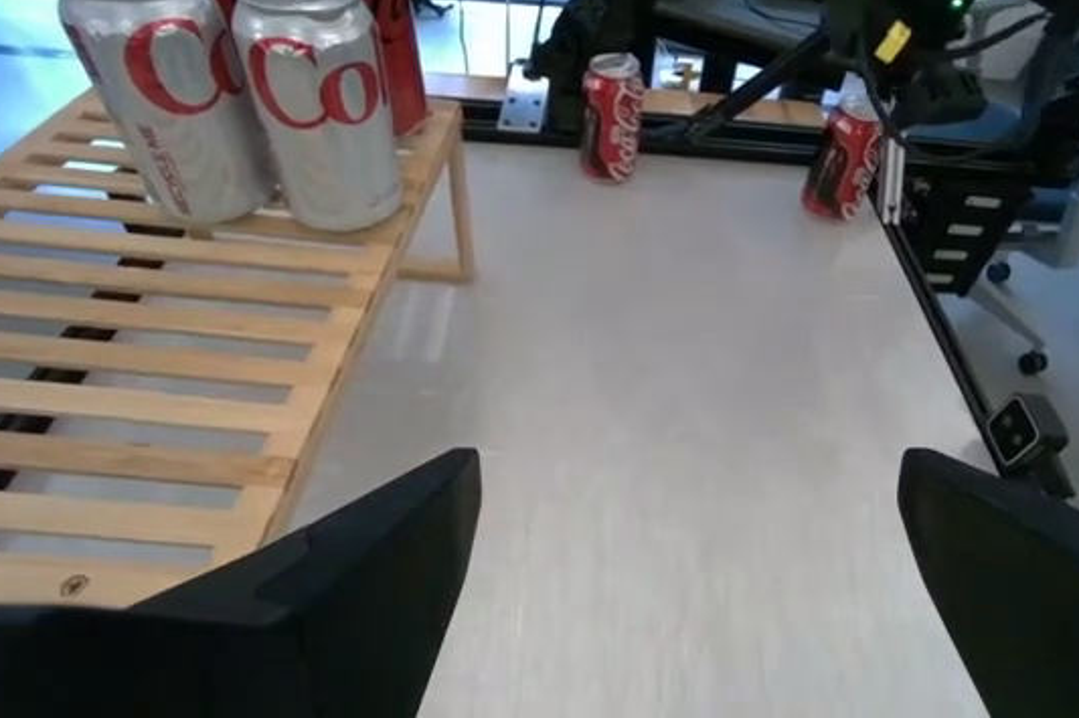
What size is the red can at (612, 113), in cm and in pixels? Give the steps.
Physical size ≈ 12.9 cm
Opposite edges: (610, 180), (614, 53)
Size in pixels = sqrt((614 - 610)^2 + (180 - 53)^2) = 127 px
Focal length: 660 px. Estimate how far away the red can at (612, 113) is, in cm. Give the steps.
Depth = focal length * physical size / size in pixels = 660 * 12.9 / 127 = 67.0 cm
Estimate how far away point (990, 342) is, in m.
1.85
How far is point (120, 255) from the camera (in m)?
0.35
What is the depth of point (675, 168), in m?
0.77
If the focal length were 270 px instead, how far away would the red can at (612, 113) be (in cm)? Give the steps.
Depth = focal length * physical size / size in pixels = 270 * 12.9 / 127 = 27.4 cm
